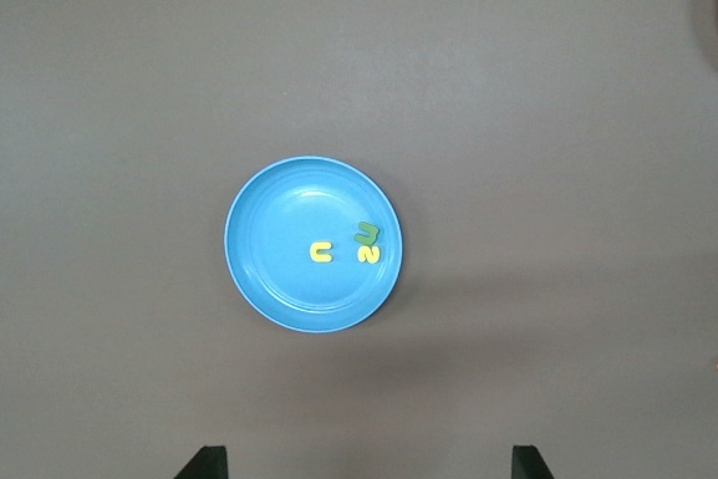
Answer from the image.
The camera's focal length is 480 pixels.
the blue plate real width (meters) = 0.197
